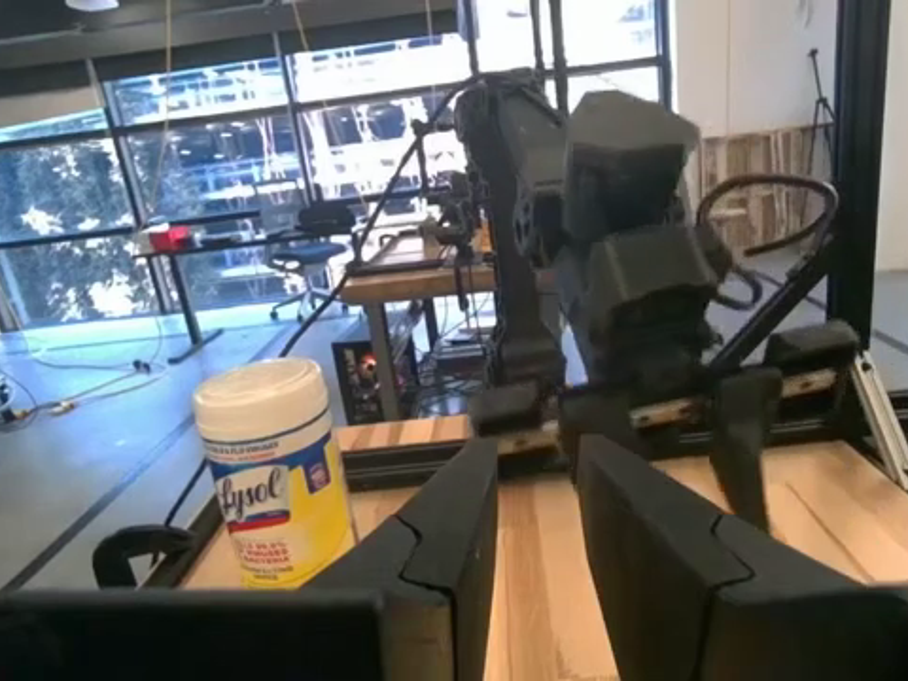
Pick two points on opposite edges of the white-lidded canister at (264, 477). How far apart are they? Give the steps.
Real size ≈ 10.2 cm
Endpoints: (214, 490), (340, 458)
Apparent size = √((340 − 214)² + (490 − 458)²) = 130 px
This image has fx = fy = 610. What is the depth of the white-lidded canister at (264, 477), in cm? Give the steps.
Distance = focal length × real size / apparent size = 610 × 10.2 / 130 = 47.9 cm
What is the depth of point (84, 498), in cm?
266.5
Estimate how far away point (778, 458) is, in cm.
68.4
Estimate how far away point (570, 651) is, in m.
0.464
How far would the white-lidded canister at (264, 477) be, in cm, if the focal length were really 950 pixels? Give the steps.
Distance = focal length × real size / apparent size = 950 × 10.2 / 130 = 74.5 cm
